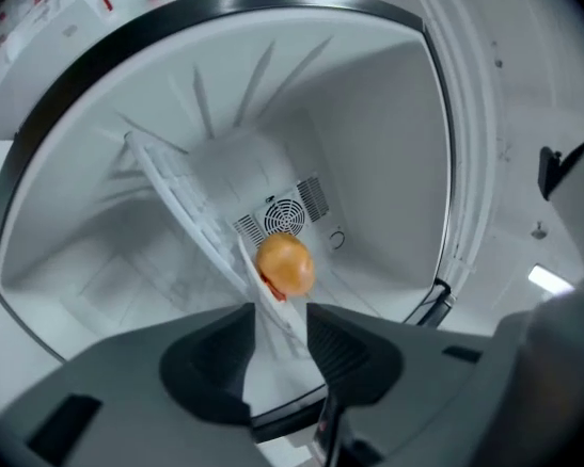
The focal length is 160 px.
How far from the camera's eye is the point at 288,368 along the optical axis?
0.240 meters

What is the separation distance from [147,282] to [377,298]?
401 millimetres

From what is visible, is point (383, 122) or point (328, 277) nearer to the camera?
point (383, 122)

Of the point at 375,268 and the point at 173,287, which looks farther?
the point at 375,268

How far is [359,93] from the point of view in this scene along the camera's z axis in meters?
0.146

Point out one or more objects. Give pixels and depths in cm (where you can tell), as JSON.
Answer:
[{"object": "white wire shelf", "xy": [176, 183]}, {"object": "burger", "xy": [285, 266], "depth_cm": 16.1}]

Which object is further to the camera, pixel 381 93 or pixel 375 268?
pixel 375 268

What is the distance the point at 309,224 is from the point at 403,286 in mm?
222

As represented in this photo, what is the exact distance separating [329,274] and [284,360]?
0.205m

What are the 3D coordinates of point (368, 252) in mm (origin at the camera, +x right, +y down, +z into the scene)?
(176, 44, 351)

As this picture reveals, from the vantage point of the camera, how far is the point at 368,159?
211 millimetres

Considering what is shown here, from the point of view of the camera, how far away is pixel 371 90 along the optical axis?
13.3 cm

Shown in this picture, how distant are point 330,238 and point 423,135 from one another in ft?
0.880

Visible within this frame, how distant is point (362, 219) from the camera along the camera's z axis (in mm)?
312

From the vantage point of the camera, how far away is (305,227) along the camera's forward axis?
1.070 ft

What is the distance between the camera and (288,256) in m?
0.162

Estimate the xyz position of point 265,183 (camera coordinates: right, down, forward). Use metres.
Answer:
(-0.045, -0.084, 0.262)

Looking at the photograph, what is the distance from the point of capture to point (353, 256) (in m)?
0.377
